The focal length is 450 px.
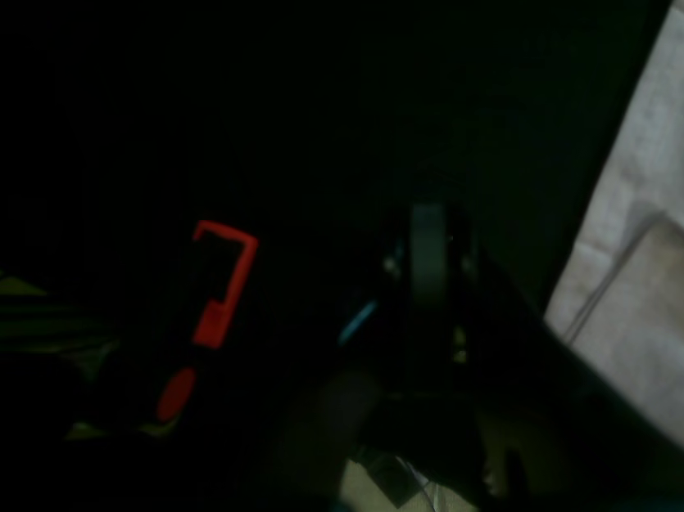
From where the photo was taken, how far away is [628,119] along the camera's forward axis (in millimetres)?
182

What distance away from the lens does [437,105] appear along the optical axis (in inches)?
8.21

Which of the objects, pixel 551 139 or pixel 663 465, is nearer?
pixel 663 465

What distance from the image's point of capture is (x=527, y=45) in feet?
0.66

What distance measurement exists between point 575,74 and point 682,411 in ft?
0.51

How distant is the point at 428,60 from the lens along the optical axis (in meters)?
0.21

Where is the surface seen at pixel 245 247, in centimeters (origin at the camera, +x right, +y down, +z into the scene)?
(-4.3, -0.4, 21.7)

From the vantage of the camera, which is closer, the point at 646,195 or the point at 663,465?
the point at 663,465

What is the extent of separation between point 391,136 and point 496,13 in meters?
0.08

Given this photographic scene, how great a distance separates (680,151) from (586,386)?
0.18 meters

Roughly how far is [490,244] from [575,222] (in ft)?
0.13

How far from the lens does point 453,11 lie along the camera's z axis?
0.21 metres

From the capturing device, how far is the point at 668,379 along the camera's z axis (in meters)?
0.16

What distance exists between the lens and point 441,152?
20.5cm

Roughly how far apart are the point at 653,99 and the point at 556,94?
0.04 metres

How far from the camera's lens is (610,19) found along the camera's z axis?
190mm

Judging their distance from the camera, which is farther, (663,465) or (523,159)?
(523,159)

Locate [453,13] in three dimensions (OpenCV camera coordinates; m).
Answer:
(0.055, -0.120, 0.213)

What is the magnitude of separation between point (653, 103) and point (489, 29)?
0.08 meters

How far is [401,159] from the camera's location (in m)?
0.21

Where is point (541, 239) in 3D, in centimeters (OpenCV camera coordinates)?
(8.9, -0.8, 18.7)
